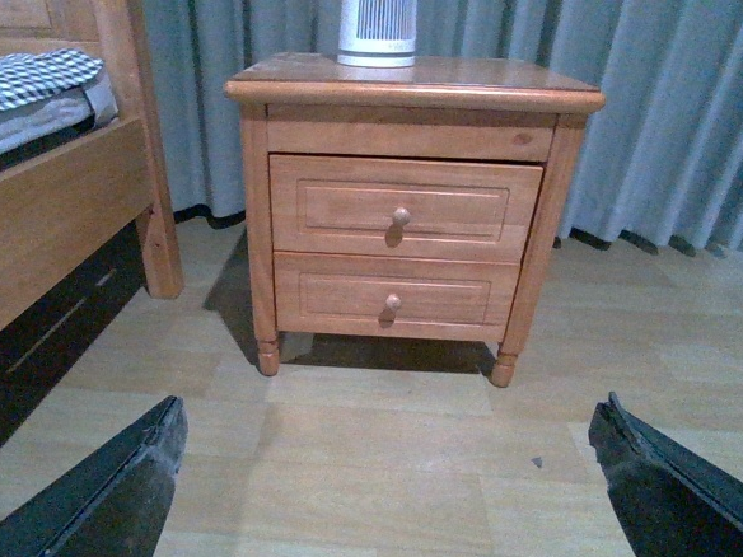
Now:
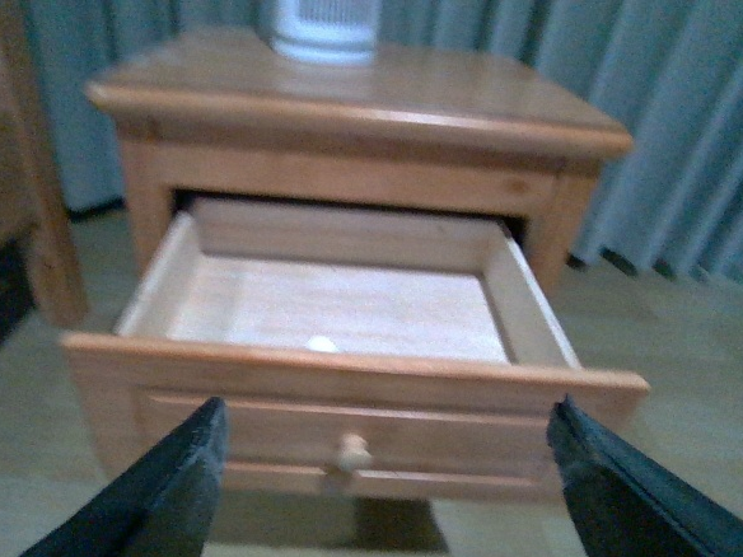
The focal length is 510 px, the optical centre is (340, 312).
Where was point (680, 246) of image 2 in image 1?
[696, 227]
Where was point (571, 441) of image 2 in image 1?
on the gripper
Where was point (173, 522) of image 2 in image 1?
on the gripper
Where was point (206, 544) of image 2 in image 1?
on the gripper
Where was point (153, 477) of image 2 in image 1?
on the gripper
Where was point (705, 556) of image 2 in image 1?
on the gripper
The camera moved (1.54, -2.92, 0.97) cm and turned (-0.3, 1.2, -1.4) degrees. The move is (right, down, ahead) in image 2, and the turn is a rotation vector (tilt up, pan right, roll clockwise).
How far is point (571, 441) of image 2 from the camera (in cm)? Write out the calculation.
Same point in image 1: it moves with the camera, so can't triangulate
Estimated depth ≈ 8.9 cm
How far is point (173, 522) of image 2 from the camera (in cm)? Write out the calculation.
Same point in image 1: it moves with the camera, so can't triangulate
Estimated depth ≈ 6.9 cm
